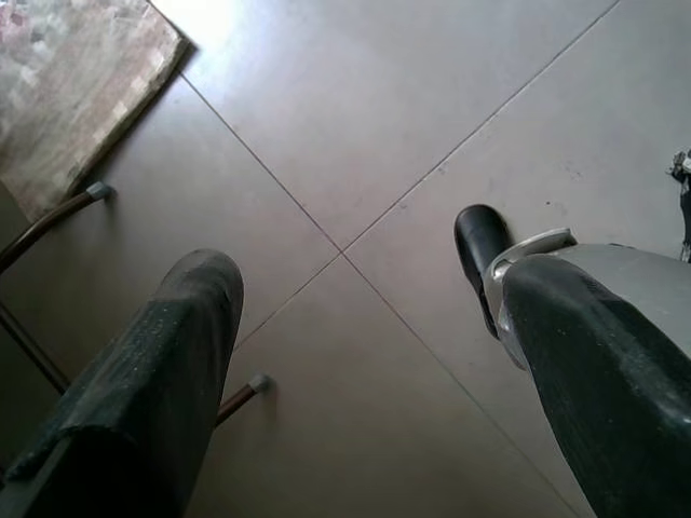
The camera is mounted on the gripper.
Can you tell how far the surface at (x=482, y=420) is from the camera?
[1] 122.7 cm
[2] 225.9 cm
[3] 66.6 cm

3

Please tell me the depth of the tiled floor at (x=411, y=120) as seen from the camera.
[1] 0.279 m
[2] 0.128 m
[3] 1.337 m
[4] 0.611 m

4

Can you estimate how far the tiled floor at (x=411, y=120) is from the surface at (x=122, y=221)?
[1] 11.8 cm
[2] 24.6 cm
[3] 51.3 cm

3

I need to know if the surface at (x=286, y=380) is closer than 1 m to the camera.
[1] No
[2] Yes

2

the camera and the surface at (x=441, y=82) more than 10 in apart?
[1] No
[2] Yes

2

